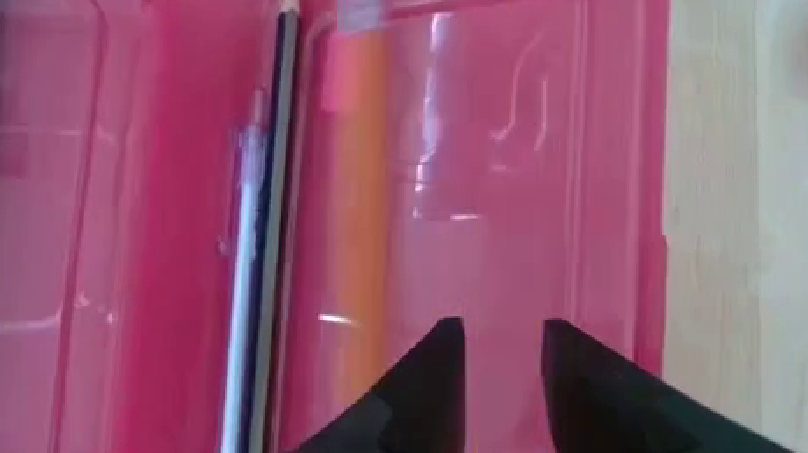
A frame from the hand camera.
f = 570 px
Prompt: Does the pink case near 60,148 appear on the left or right relative to the tool tip?
(1) right (2) left
Response: (2) left

Prompt: What's the image-vertical offset of the pink case near 60,148 from the gripper's line in the wrist camera?
(1) up 2.3 centimeters (2) down 2.3 centimeters
Response: (1) up 2.3 centimeters

Prompt: Forward distance along the gripper's axis, fingertips to the pink case near 60,148?
(1) 13.6 centimeters (2) 8.5 centimeters (3) 3.3 centimeters (4) 5.3 centimeters
Response: (2) 8.5 centimeters

